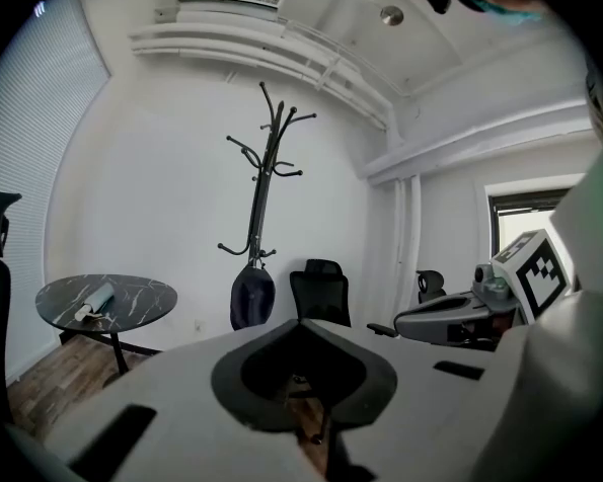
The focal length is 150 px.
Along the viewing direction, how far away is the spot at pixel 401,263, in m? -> around 1.301m
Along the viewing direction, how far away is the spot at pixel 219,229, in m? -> around 1.040m
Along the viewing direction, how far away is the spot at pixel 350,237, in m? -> around 1.530m
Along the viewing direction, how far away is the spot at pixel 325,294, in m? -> around 1.181m
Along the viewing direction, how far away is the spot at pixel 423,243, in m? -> around 1.214m
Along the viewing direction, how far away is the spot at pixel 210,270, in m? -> around 1.011m
